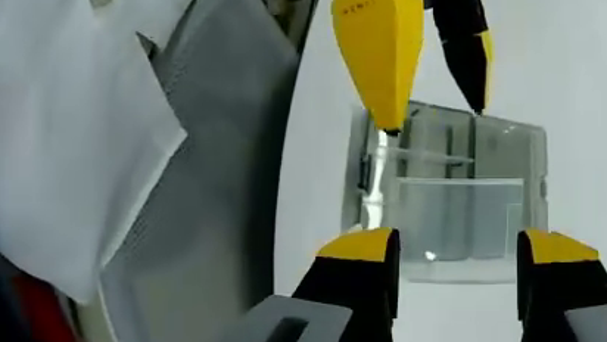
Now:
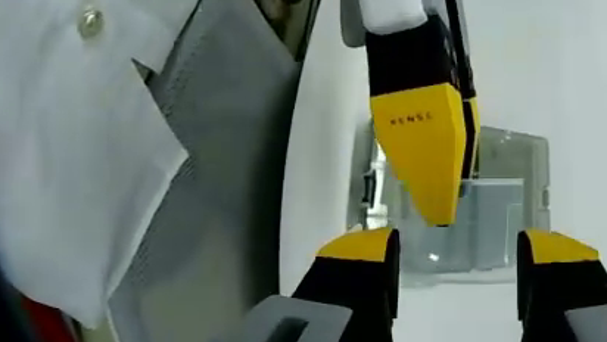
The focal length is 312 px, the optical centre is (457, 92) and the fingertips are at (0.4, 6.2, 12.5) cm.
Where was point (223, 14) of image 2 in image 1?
out of view
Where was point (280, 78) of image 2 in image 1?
[280, 67]
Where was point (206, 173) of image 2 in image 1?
[206, 162]
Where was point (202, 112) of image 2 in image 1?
[202, 95]
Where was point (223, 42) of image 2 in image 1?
[225, 22]
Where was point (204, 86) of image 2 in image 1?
[204, 66]
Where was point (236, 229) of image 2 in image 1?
[234, 224]
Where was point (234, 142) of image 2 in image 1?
[233, 130]
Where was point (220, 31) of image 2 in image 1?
[222, 12]
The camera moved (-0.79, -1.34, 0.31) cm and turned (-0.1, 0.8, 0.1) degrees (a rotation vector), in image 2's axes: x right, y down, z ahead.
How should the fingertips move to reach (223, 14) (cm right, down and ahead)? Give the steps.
In image 1: out of view, so can't triangulate
Depth by eye ≈ 17.4 cm
Right of the camera ≈ -17.0 cm
Down from the camera ≈ -5.7 cm
From the fingertips = (right, down, depth) - fingertips = (-17.0, -5.7, 17.4) - (0.4, 6.2, 12.5) = (-17.4, -11.9, 4.9) cm
Between the fingers? no
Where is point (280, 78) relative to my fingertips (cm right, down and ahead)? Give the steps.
In image 1: (280, 67)
Lens distortion: too large to triangulate
Depth by eye ≈ 28.8 cm
Right of the camera ≈ -18.4 cm
Down from the camera ≈ -1.4 cm
From the fingertips = (right, down, depth) - fingertips = (-18.4, -1.4, 28.8) - (0.4, 6.2, 12.5) = (-18.8, -7.6, 16.3) cm
Between the fingers? no
